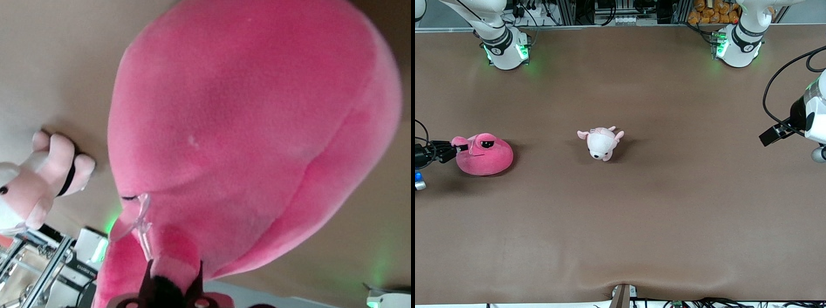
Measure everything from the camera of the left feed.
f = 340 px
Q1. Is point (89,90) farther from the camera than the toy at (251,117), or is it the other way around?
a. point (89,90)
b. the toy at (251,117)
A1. a

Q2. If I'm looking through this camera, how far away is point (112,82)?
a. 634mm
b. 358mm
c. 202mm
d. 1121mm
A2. b

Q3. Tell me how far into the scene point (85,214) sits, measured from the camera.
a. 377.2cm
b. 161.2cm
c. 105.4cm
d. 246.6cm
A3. c

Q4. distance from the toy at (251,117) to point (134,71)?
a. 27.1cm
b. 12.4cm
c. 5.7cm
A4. c

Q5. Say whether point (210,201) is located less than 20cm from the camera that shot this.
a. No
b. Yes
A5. b

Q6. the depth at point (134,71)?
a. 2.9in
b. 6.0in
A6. b

